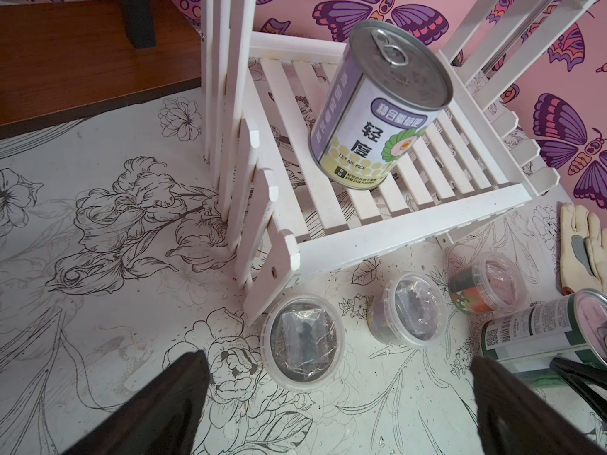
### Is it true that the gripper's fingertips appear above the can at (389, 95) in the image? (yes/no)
No.

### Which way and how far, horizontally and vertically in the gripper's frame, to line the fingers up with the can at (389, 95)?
Right: 2.8 cm, up: 7.2 cm.

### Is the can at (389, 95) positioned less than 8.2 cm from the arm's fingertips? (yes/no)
No.

